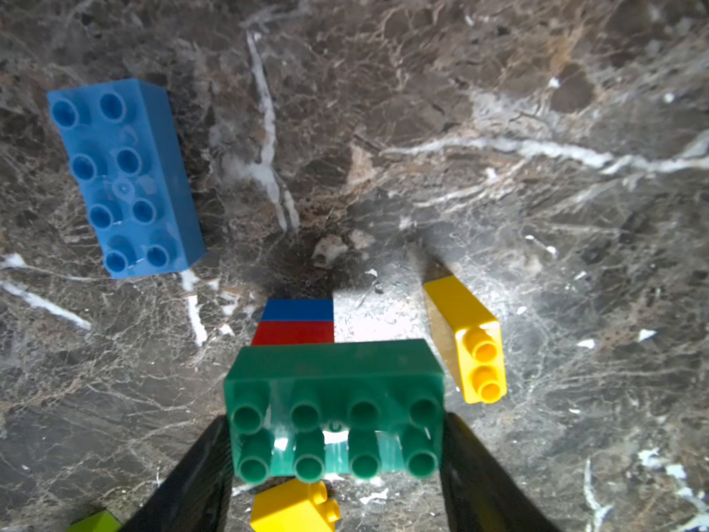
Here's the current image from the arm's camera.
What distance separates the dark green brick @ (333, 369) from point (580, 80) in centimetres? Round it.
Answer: 14 cm.
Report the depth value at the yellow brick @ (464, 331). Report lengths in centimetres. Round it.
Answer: 11 cm.
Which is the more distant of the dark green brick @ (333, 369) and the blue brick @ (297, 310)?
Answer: The blue brick.
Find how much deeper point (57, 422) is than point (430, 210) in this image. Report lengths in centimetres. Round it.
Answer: 2 cm.
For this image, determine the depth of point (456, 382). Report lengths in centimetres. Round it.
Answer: 12 cm.
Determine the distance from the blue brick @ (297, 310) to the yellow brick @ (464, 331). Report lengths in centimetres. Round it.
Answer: 7 cm.
